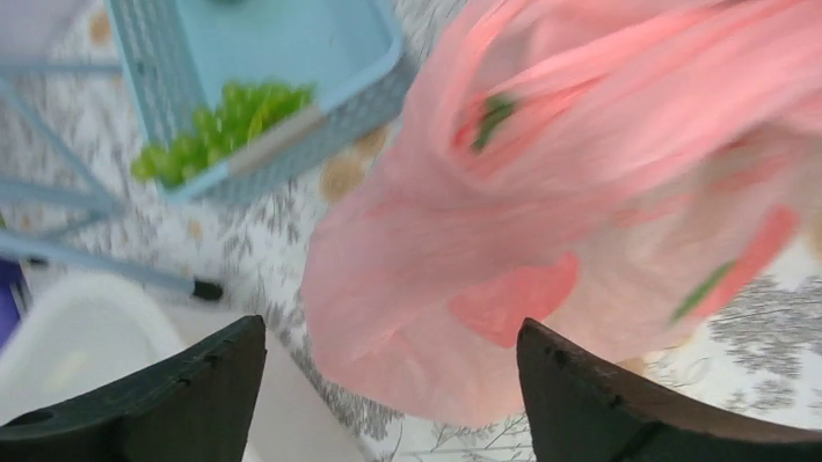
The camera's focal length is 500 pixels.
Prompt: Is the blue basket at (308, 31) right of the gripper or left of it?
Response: left

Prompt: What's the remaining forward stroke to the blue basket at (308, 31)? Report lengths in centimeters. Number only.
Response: 34.0

